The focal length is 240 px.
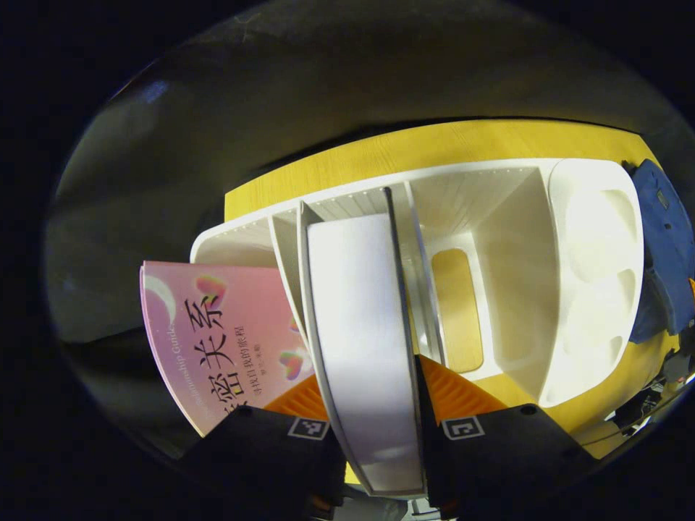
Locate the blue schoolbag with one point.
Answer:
[667,247]

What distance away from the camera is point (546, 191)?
0.300 feet

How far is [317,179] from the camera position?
11.85 inches

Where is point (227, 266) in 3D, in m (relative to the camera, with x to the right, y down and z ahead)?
(-0.083, 0.004, 0.145)

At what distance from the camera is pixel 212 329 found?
124 mm

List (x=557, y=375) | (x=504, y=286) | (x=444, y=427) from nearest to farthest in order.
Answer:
(x=444, y=427), (x=557, y=375), (x=504, y=286)

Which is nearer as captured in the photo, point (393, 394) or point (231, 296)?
point (393, 394)

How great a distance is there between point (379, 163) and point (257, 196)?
186 millimetres

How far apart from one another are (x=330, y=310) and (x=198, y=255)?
12.1cm

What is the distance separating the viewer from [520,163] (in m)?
0.093

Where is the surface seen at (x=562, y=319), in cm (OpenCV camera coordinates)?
(13.8, 4.4, 9.8)

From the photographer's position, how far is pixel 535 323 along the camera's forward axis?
13.3 cm

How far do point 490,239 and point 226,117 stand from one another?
0.306 metres

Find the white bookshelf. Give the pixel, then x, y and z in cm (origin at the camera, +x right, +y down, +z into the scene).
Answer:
[523, 253], at (13.3, -0.7, 14.0)

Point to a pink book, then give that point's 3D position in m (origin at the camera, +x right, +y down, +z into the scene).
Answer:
(218, 339), at (-0.086, 0.056, 0.126)

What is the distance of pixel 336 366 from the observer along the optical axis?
8.1 centimetres

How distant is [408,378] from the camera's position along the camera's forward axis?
0.074m

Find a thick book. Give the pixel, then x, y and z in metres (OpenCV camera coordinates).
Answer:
(363, 326), at (0.005, 0.027, 0.081)

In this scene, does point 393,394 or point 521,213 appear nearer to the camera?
point 393,394

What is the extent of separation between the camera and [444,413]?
7.2 cm

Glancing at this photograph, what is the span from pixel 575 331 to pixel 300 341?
0.218m
